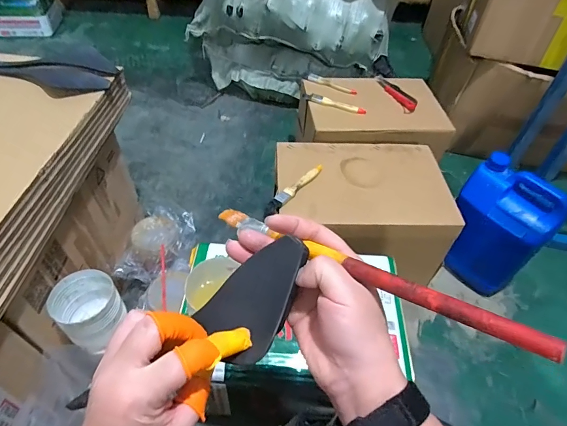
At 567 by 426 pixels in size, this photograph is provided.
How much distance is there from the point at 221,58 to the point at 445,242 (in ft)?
3.359

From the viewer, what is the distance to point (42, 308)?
556mm

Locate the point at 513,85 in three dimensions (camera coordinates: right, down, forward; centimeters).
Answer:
(61.2, -33.9, 98.7)

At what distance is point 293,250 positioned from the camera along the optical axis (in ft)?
0.897

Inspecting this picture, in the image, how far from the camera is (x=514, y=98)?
3.280ft

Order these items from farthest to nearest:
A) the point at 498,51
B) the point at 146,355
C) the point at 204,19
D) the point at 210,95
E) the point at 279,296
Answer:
the point at 210,95, the point at 204,19, the point at 498,51, the point at 279,296, the point at 146,355

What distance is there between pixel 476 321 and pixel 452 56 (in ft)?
3.697

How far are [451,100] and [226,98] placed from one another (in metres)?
0.755

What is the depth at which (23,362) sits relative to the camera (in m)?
0.515

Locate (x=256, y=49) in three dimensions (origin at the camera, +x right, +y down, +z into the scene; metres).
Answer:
(-0.095, -0.570, 1.296)

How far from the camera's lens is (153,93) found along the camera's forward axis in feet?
4.421

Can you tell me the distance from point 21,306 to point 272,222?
43.5cm

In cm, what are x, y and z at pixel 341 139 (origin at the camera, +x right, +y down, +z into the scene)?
(13.8, -17.5, 88.4)

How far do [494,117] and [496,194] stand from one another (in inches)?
17.19

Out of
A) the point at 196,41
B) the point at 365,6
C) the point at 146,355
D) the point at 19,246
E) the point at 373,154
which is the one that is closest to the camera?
the point at 146,355

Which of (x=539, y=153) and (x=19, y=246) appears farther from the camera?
(x=539, y=153)

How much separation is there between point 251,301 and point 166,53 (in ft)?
4.902

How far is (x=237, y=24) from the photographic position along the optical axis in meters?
1.133

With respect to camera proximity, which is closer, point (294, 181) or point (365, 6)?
point (294, 181)

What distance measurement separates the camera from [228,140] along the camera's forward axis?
1.190 m

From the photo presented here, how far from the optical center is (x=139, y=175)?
108.4 cm

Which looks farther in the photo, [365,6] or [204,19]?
[204,19]

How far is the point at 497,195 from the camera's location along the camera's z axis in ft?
2.436
